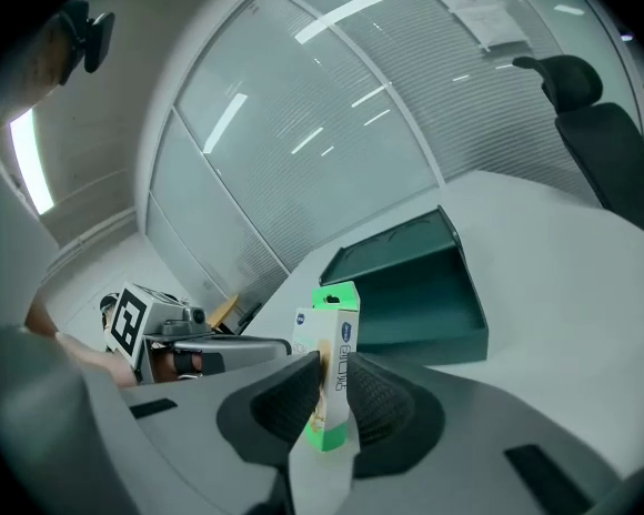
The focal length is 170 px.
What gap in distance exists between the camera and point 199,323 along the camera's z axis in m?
0.172

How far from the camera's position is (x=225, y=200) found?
3.846 feet

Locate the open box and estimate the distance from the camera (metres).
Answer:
(412, 289), 0.247 metres

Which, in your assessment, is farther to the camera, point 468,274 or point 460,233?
point 460,233

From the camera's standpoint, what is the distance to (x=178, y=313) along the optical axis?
0.161m

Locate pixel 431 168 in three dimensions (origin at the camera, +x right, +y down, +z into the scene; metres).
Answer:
(0.492, -0.418, 0.636)

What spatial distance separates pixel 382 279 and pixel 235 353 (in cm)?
22.0

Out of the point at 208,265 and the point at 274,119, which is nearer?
the point at 274,119

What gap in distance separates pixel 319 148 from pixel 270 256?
85.0 cm

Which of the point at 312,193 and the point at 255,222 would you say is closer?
the point at 312,193

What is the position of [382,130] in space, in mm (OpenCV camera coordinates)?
(269, -591, 649)

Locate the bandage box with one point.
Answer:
(336, 317)

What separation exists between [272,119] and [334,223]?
698mm

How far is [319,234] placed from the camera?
104.8cm

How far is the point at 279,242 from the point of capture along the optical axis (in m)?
1.192

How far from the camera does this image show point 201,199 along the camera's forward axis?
1.260 meters

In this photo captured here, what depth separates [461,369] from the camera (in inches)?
4.51

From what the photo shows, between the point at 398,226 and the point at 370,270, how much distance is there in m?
0.140

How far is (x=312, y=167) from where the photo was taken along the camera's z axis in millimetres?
854
